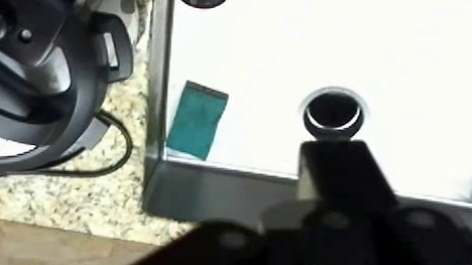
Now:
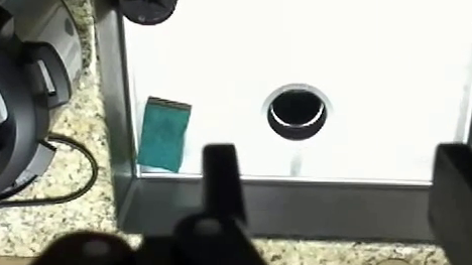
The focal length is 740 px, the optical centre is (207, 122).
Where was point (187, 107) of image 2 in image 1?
[223, 95]
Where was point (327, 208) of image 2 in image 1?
hidden
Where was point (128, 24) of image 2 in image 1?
[179, 5]
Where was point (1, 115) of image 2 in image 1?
[61, 83]
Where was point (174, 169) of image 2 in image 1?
[202, 157]
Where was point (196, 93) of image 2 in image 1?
[234, 82]
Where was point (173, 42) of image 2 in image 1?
[221, 29]
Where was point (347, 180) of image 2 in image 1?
hidden
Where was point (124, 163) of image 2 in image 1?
[153, 145]
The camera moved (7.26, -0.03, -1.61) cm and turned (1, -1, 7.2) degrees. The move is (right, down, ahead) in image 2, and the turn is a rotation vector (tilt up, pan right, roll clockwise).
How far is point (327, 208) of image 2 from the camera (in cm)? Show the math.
Same point in image 1: hidden, so can't triangulate
Estimated depth ≈ 110.8 cm
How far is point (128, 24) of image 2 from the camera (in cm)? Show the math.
Same point in image 1: (179, 5)
Lens distortion: small
Corrected for the turn = (179, 5) rotated by (-1, 1, -7.2) degrees = (178, 22)
Disparity in x = 178 - 128 = 50 px
Pixels from centre = 178 - 207 = -29 px
Depth = (focal length · move right - pixels from centre · move ahead) / disparity = (740 · 7.26 - (-29) · (-1.61)) / 50 = (5372.4 - 46.69) / 50 = 5325.71 / 50 = 106.5 cm
